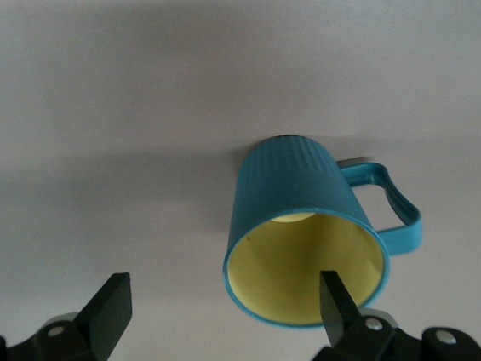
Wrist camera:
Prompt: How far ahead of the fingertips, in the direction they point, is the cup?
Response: 8.8 centimeters

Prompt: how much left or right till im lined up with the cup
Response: 5.3 centimeters right

